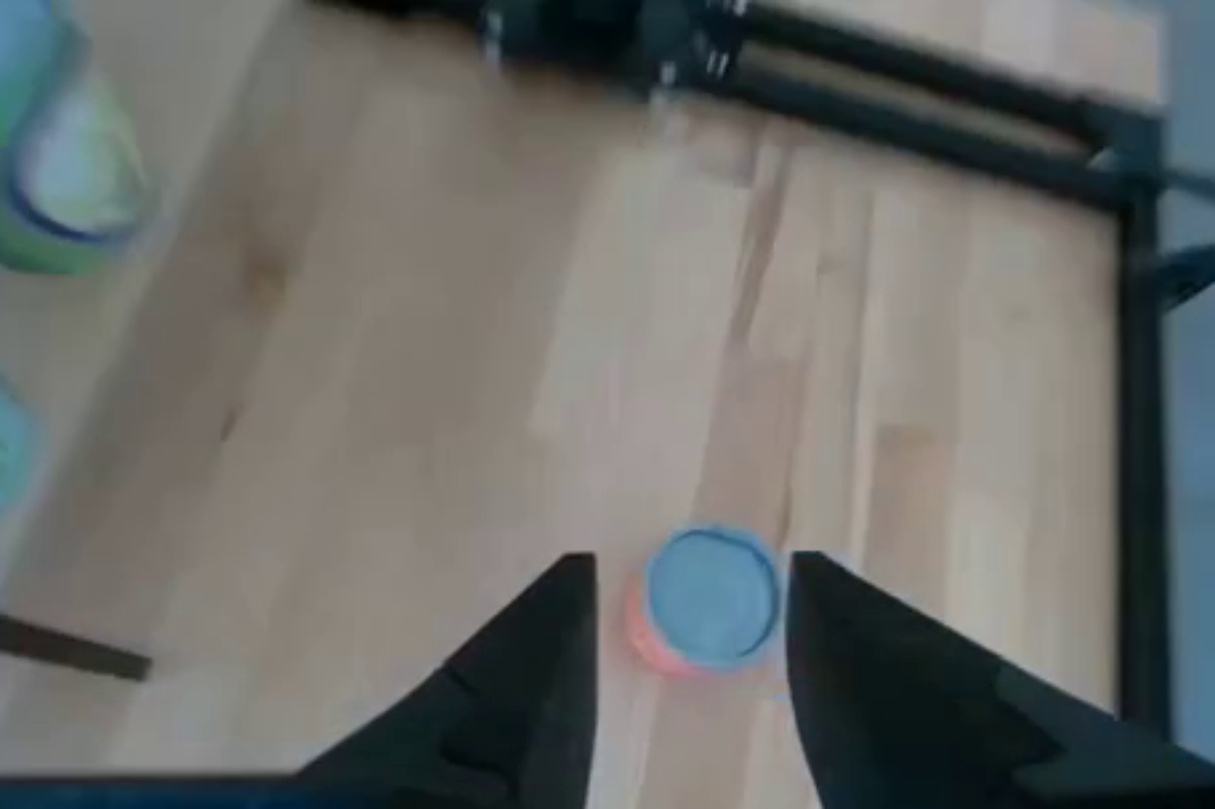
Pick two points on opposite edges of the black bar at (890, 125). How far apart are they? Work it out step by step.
Real size ≈ 27.1 cm
Endpoints: (724, 76), (1124, 195)
Size in the image = √((1124 − 724)² + (195 − 76)²) = 417 px
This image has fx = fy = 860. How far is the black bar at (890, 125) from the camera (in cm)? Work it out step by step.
Depth = focal length × real size / size in the image = 860 × 27.1 / 417 = 55.9 cm
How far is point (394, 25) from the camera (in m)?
0.53
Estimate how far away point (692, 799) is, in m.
0.40
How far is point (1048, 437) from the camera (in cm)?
49.8
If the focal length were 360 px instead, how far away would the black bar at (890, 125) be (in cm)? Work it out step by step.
Depth = focal length × real size / size in the image = 360 × 27.1 / 417 = 23.4 cm
